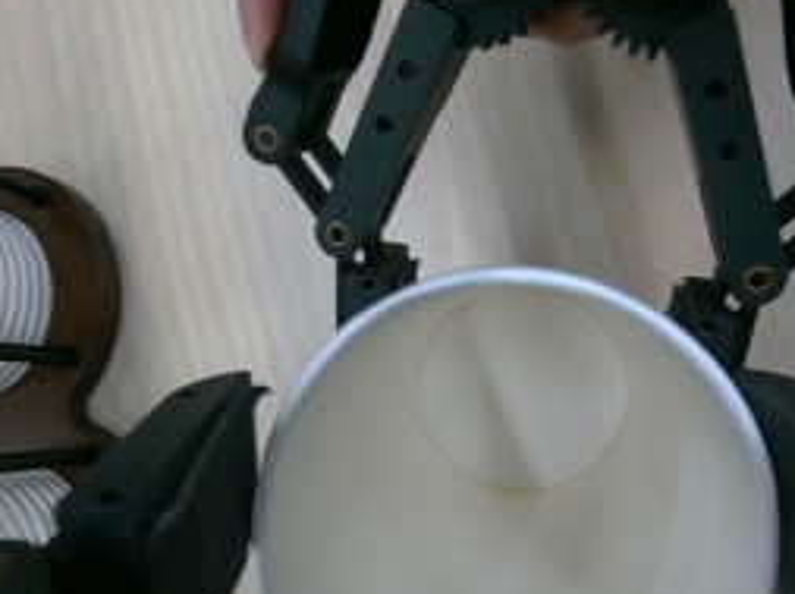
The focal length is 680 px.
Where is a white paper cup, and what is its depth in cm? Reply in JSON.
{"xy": [516, 501], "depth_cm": 17.6}
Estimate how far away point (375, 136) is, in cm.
12.6
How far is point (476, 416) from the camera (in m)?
0.181
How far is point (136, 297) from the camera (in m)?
0.260
